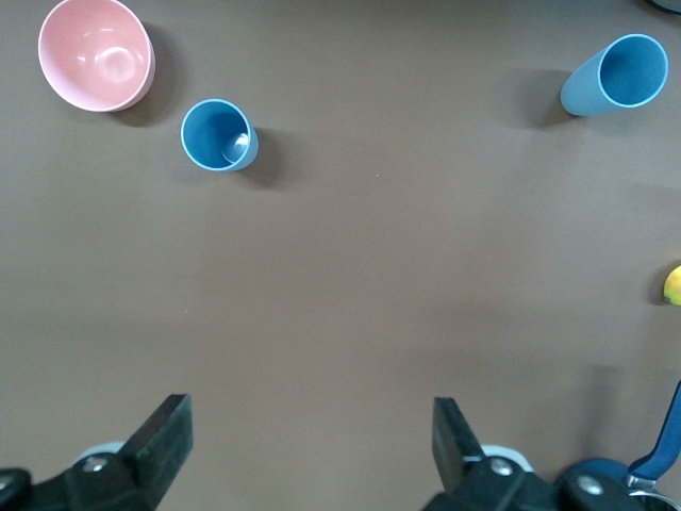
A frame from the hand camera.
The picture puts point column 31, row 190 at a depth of 571 millimetres.
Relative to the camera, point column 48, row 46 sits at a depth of 498 millimetres.
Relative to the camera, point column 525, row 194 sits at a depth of 575 millimetres.
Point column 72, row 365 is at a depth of 608 millimetres.
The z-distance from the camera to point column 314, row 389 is 614 millimetres.
